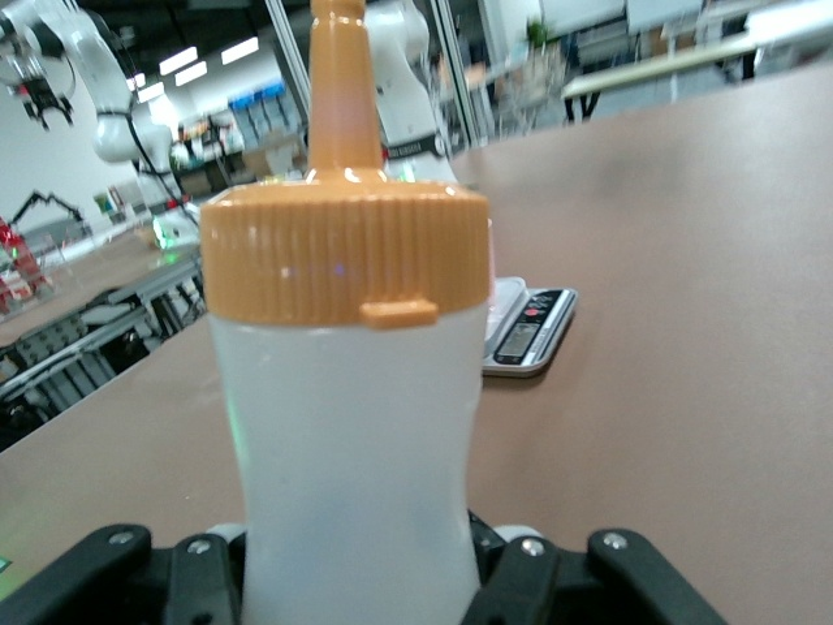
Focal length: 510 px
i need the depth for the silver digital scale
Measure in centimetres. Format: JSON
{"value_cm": 48.8}

